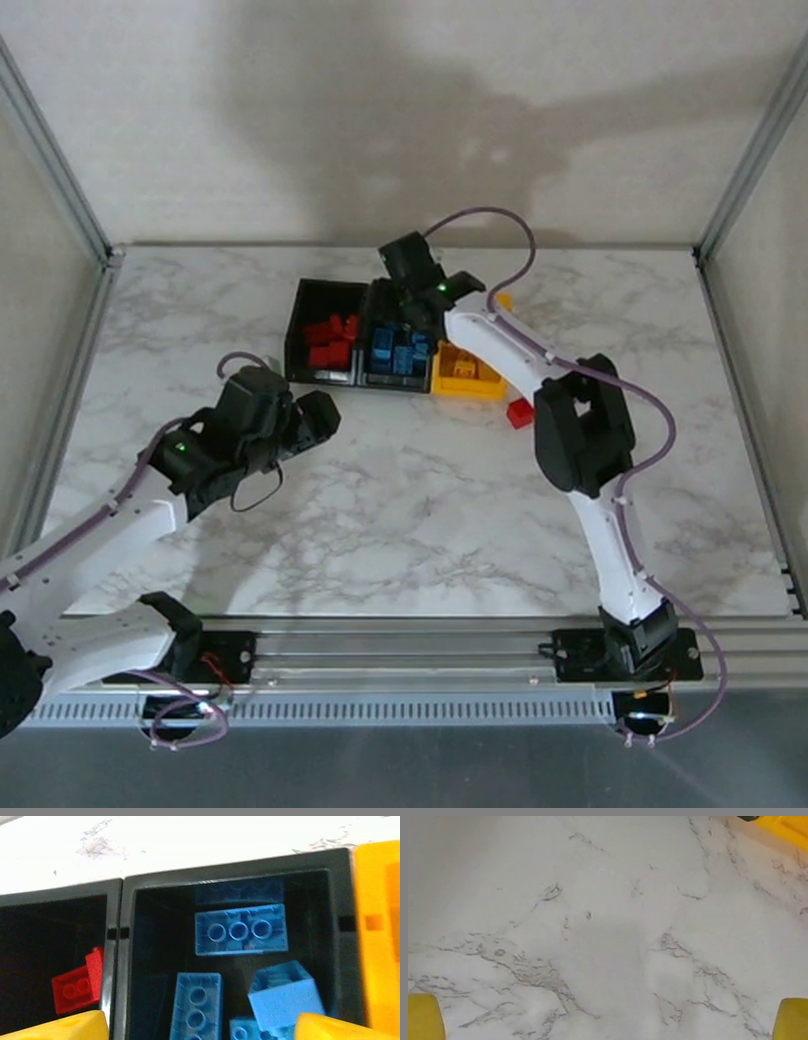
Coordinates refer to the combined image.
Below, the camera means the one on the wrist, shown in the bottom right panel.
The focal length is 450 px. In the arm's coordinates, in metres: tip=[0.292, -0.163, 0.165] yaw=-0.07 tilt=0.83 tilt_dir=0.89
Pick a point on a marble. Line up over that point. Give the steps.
Marble: at (526, 893)
Where the gripper would land: (446, 972)
Gap right in the picture: about 0.041 m
Gap up in the picture: about 0.042 m
Picture right, in the arm's axes = (cos(yaw), sin(yaw)) = (cos(-0.07), sin(-0.07)) = (0.998, -0.070)
Picture up, in the arm's axes = (-sin(yaw), cos(yaw)) = (0.070, 0.998)
Move = gap right * picture right + gap up * picture up = 0.041 * (0.998, -0.070) + 0.042 * (0.070, 0.998) = (0.044, 0.039) m
Target = tip + move = (0.292, -0.163) + (0.044, 0.039) = (0.336, -0.124) m
Distance to move = sqrt(0.044^2 + 0.039^2) = 0.059 m
Lined up to begin with (within 0.02 m)? 0.059 >= 0.02, so no
